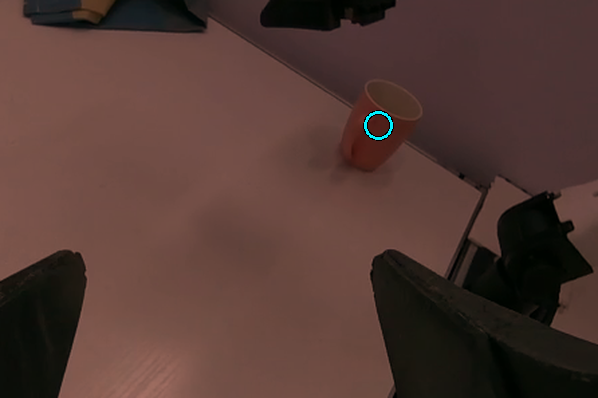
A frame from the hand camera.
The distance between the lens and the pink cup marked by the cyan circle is 65.7 cm.
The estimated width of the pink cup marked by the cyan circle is 7.9 cm.
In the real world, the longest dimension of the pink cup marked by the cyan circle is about 12.1 cm.
